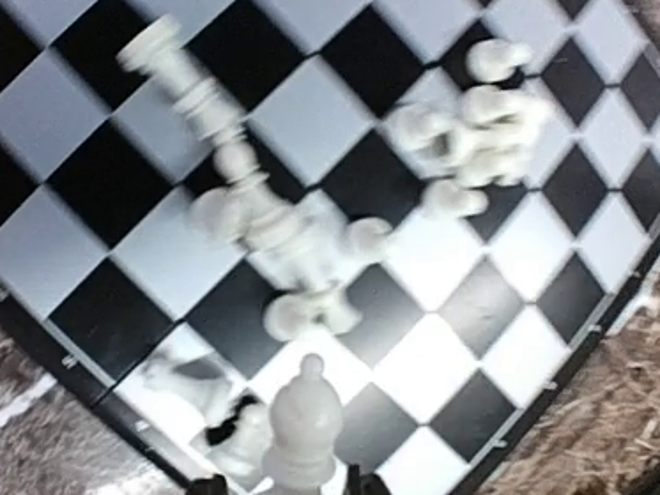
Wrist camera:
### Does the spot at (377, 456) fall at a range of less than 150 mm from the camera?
No.

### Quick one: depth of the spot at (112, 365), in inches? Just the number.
7.5

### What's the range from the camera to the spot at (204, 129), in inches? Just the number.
7.2

